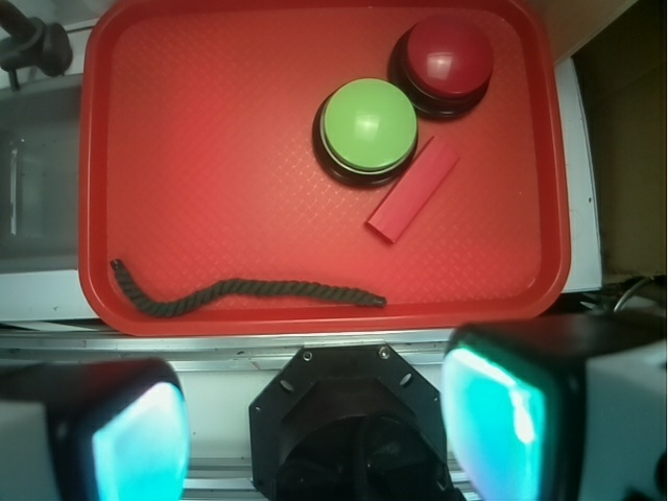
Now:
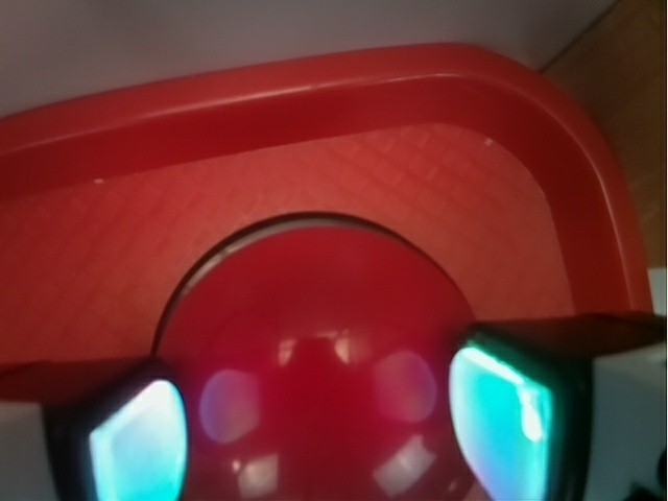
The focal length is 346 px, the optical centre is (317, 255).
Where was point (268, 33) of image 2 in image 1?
out of view
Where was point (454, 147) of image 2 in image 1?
[514, 36]
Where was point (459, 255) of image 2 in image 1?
[511, 68]
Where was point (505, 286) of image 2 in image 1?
[526, 82]
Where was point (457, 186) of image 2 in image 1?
[513, 48]
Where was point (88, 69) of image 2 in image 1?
out of view
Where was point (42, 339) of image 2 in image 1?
[367, 68]
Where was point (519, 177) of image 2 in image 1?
[536, 49]
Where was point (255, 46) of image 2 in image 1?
out of view
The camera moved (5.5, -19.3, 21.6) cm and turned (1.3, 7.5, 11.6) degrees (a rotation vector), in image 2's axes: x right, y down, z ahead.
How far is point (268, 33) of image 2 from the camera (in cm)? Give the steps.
Same point in image 1: out of view, so can't triangulate
Estimated depth ≈ 8.6 cm
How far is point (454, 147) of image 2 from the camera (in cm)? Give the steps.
Same point in image 1: (514, 36)
Lens distortion: too large to triangulate
Estimated depth ≈ 11.0 cm
